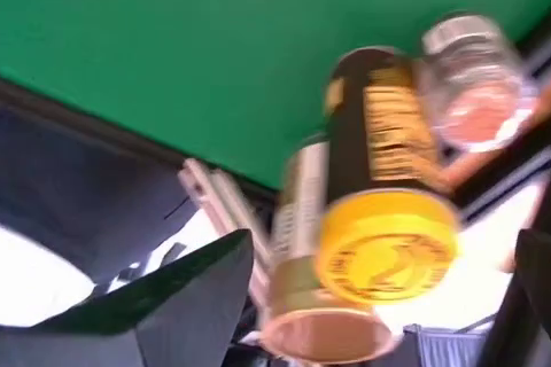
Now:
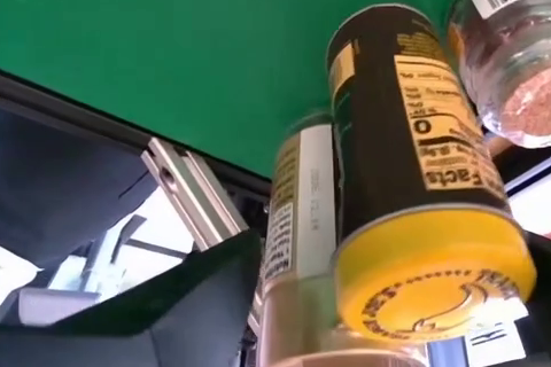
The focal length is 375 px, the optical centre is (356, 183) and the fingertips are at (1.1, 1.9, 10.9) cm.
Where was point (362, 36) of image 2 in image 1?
[347, 73]
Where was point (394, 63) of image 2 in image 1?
[362, 93]
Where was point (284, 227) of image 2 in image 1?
[286, 222]
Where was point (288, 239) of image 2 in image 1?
[289, 230]
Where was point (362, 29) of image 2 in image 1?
[348, 68]
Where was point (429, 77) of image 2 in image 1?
[392, 102]
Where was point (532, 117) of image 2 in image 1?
[468, 128]
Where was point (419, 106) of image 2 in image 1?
[379, 120]
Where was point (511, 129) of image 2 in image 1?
[453, 137]
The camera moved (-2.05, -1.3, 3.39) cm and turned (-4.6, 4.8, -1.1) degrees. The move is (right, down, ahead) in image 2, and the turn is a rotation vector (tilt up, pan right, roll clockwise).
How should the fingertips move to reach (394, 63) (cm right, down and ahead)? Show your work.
In image 1: (362, 93)
Lens distortion: small
Without the rotation = (362, 93) rotated by (4.6, -4.8, 1.1) degrees = (332, 60)
Disparity in x = 332 − 394 = -62 px
Pixels from centre = 332 − 356 = -24 px
Depth = (focal length × move right − pixels from centre × move ahead) / disparity = (375 × (-2.05) − (-24) × 3.39) / (-62) = (-768.75 − (-81.36)) / (-62) = -687.39 / (-62) = 11.1 cm
Right of the camera = (x − centre x) × depth / focal length = (394 − 356) × 11.1 / 375 = 1.1 cm
Down from the camera = (y − centre y) × depth / focal length = (63 − 183) × 11.1 / 375 = -3.6 cm
From the fingertips = (right, down, depth) − fingertips = (1.1, -3.6, 11.1) − (1.1, 1.9, 10.9) = (0.0, -5.5, 0.2) cm
Is that point where the fingertips would close? no
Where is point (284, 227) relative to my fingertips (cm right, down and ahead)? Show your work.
In image 1: (286, 222)
Lens distortion: small
Without the rotation = (286, 222) rotated by (4.6, -4.8, 1.1) degrees = (253, 191)
Disparity in y = 191 − 227 = -36 px
Pixels from centre = 191 − 183 = 8 px
Depth = (focal length × move down − pixels from centre × move ahead) / disparity = (375 × (-1.3) − 8 × 3.39) / (-36) = (-487.5 − 27.12) / (-36) = -514.62 / (-36) = 14.3 cm
Right of the camera = (x − centre x) × depth / focal length = (284 − 356) × 14.3 / 375 = -2.7 cm
Down from the camera = (y − centre y) × depth / focal length = (227 − 183) × 14.3 / 375 = 1.7 cm
From the fingertips = (right, down, depth) − fingertips = (-2.7, 1.7, 14.3) − (1.1, 1.9, 10.9) = (-3.8, -0.2, 3.4) cm
Is that point where the fingertips would close? no
